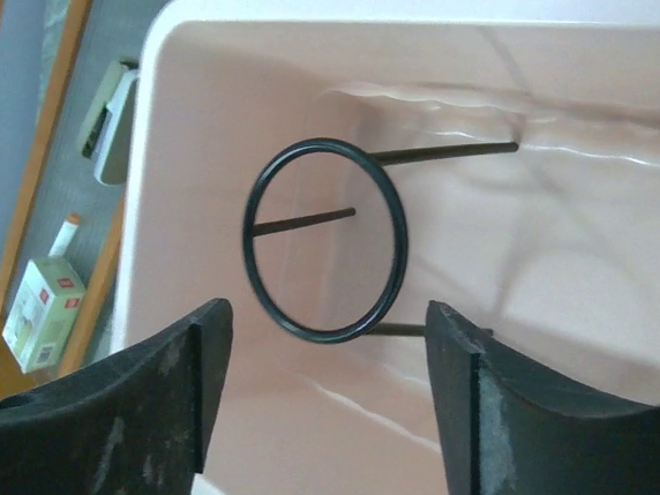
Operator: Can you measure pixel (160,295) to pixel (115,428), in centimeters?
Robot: Approx. 17.6 centimeters.
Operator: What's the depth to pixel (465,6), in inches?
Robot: Approx. 5.6 inches.
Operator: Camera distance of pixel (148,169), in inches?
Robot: Approx. 9.0 inches.
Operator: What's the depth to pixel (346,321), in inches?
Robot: Approx. 13.6 inches.
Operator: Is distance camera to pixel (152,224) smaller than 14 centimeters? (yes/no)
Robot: No.
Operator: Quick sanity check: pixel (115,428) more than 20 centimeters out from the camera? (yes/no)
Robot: No.
